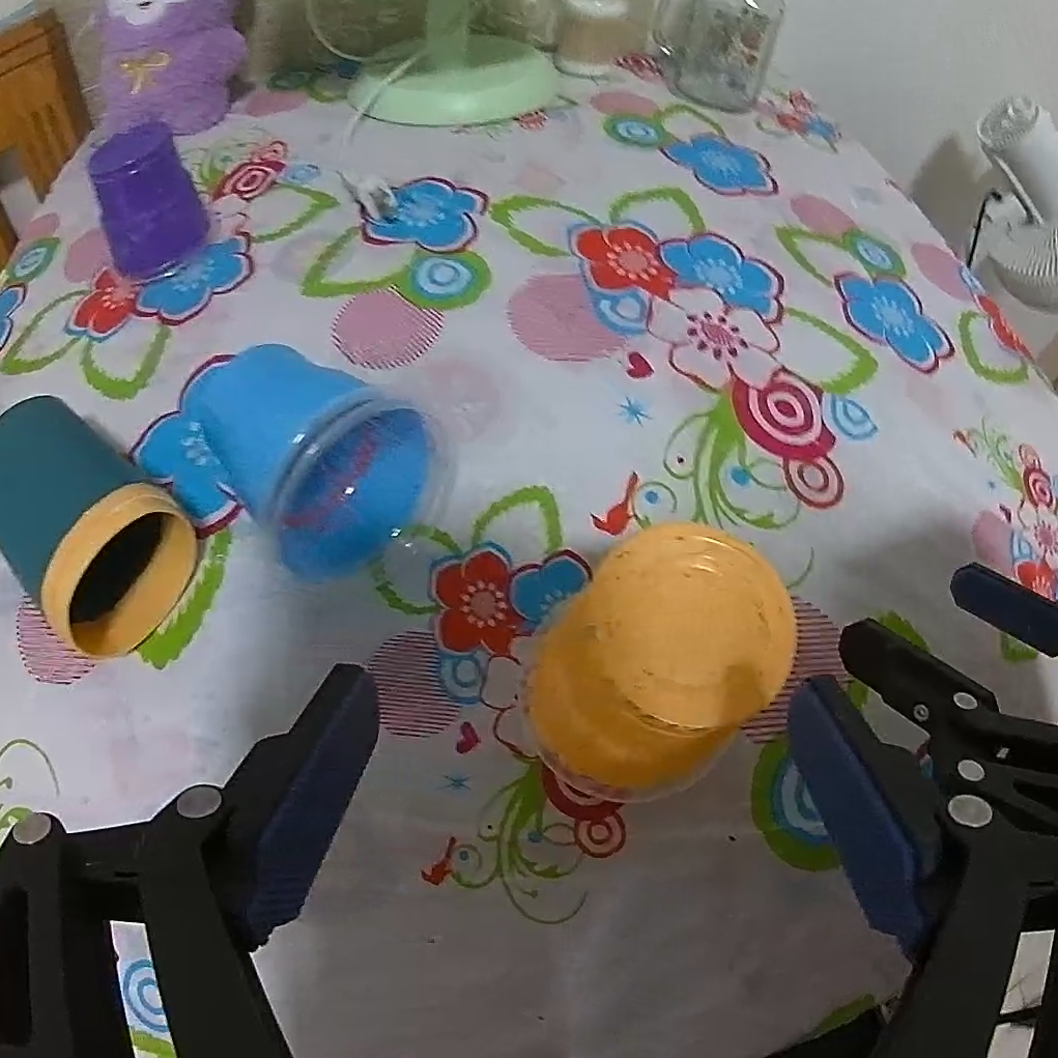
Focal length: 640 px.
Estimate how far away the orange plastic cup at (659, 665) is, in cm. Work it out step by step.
True size ≈ 4.8 cm
Endpoints: (584, 590), (730, 736)
Size in the image = √((730 - 584)² + (736 - 590)²) = 206 px
Depth = focal length · true size / size in the image = 640 · 4.8 / 206 = 14.9 cm
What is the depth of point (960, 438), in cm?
29.7
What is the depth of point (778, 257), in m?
0.352
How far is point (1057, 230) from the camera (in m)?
0.557
